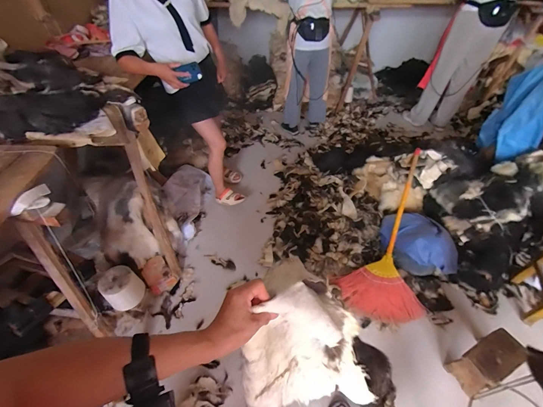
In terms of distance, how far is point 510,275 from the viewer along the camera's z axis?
140.0 centimetres

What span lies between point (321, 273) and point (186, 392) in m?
0.779

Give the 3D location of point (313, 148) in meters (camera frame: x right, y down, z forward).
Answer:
(0.306, -0.403, 2.061)

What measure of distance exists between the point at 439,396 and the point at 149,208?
145.4 centimetres

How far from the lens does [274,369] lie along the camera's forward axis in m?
0.516

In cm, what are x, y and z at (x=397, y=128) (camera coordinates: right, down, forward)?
(102.1, -61.1, 226.3)

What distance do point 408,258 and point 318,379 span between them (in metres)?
0.898

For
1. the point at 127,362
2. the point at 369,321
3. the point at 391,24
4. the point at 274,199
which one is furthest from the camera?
the point at 391,24

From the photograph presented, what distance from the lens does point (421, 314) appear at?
125.2cm

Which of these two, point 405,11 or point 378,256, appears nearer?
point 378,256

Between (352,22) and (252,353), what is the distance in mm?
2563

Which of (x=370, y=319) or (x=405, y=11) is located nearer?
(x=370, y=319)

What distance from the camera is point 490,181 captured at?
137.1 centimetres

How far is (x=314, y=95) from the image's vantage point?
2.118 m

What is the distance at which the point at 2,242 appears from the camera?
101.3 centimetres

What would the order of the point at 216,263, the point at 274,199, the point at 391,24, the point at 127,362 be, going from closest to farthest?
the point at 127,362
the point at 216,263
the point at 274,199
the point at 391,24

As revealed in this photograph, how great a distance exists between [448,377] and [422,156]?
3.355 feet

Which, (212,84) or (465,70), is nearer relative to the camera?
(212,84)

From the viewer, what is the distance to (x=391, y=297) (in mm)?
1311

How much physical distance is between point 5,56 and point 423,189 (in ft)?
6.965

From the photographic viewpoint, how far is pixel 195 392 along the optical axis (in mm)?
1135

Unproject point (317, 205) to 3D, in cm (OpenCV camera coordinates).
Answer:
(27.1, 1.2, 166.2)

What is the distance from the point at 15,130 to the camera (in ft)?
2.908
